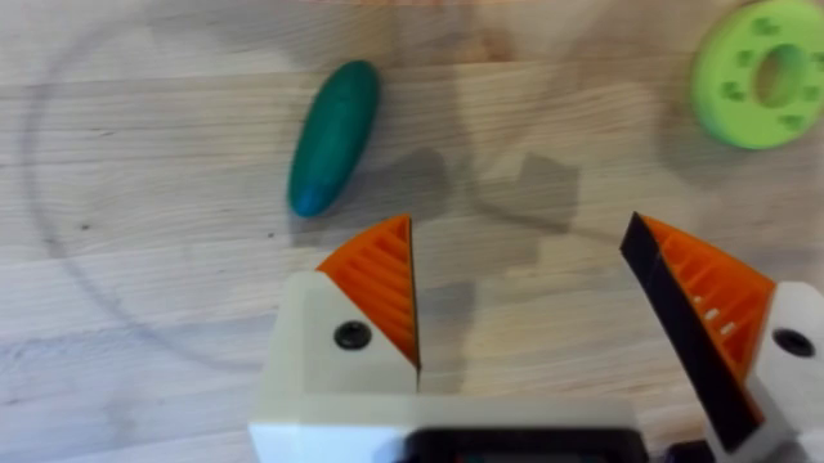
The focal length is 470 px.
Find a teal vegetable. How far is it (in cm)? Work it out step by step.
Position in the image: (332, 138)
Endpoints: (307, 217), (359, 61)
Size in the image = sqrt((359 - 307)^2 + (217 - 61)^2) = 164 px
Actual size: about 8.5 cm
Depth = focal length * actual size / size in the image = 470 * 8.5 / 164 = 24.4 cm
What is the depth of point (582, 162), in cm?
28.4
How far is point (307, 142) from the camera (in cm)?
23.6
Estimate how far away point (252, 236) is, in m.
0.265
